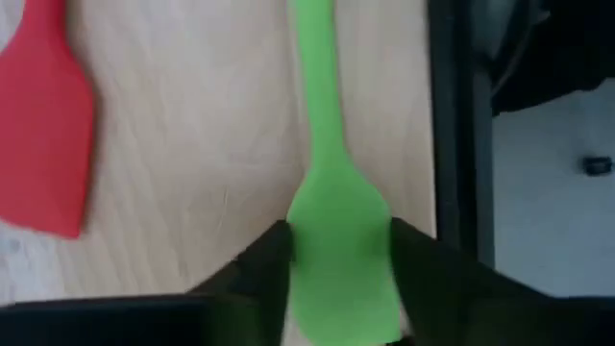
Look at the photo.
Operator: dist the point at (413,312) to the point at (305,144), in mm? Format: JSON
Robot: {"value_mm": 59}
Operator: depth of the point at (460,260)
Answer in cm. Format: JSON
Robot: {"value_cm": 7.2}
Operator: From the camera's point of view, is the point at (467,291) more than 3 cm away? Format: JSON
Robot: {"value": true}
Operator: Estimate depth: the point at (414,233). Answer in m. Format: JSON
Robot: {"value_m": 0.092}
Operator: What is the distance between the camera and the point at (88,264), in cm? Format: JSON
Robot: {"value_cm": 11.8}
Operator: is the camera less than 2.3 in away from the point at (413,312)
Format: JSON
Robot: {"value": false}
